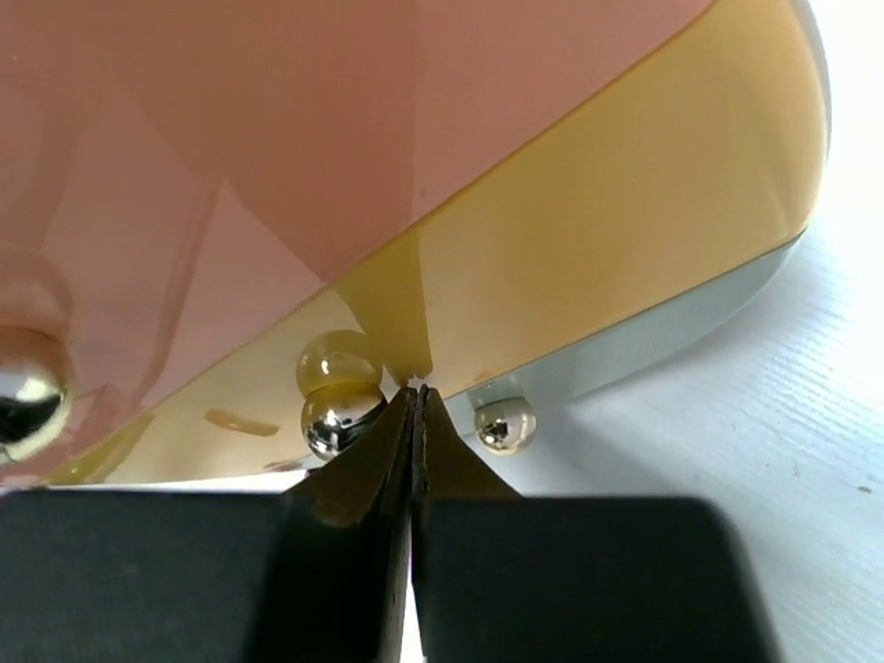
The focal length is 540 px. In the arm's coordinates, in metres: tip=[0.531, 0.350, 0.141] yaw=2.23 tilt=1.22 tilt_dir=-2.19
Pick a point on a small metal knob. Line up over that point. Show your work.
Small metal knob: pixel (341, 419)
Where the gripper would land: (482, 409)
Gap right in the picture ≈ -0.005 m
Gap up in the picture ≈ -0.006 m
Picture right, in the arm's axes = (cos(yaw), sin(yaw)) = (cos(2.23), sin(2.23)) = (-0.612, 0.790)
Picture up, in the arm's axes = (-sin(yaw), cos(yaw)) = (-0.790, -0.612)
Move = gap right × picture right + gap up × picture up = -0.005 × (-0.612, 0.790) + (-0.006) × (-0.790, -0.612) = (0.008, 0.000) m
New position = tip + move = (0.531, 0.350) + (0.008, 0.000) = (0.539, 0.350) m
Length of the move = √(0.008² + 0.000²) = 0.008 m
Lined up before the move (within 0.02 m)? 0.008 < 0.02, so yes
